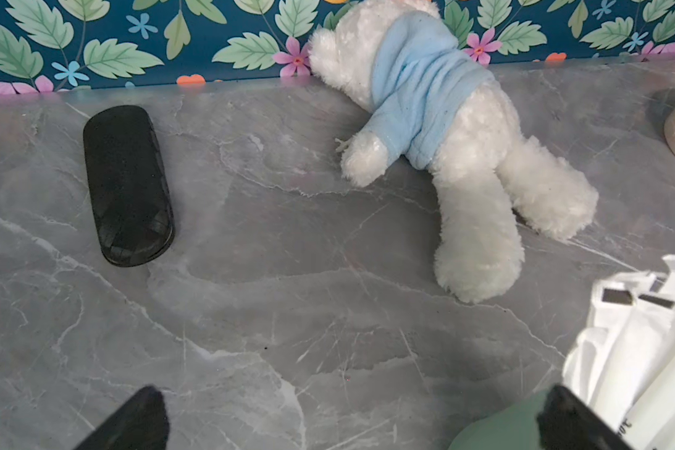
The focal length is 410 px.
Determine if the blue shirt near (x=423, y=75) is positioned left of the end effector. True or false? false
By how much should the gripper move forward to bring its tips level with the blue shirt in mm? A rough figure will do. 307 mm
